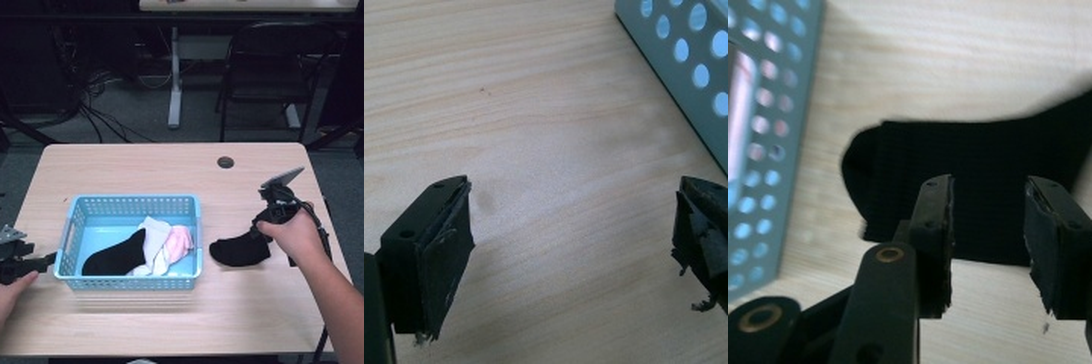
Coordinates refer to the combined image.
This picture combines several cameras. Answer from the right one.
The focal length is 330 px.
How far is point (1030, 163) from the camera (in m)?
0.184
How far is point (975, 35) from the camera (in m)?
0.191
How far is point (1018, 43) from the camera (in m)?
0.186
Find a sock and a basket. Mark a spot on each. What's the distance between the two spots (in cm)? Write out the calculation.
Sock: pixel (982, 152), depth: about 18.9 cm
Basket: pixel (754, 152), depth: about 17.9 cm
Gap across the image: about 12.5 cm
Depth gap = 18.9 - 17.9 = 1.0 cm
Straight-line distance = sqrt(gap across the image^2 + depth gap^2) = sqrt(12.5^2 + 1.0^2) = 12.5 cm
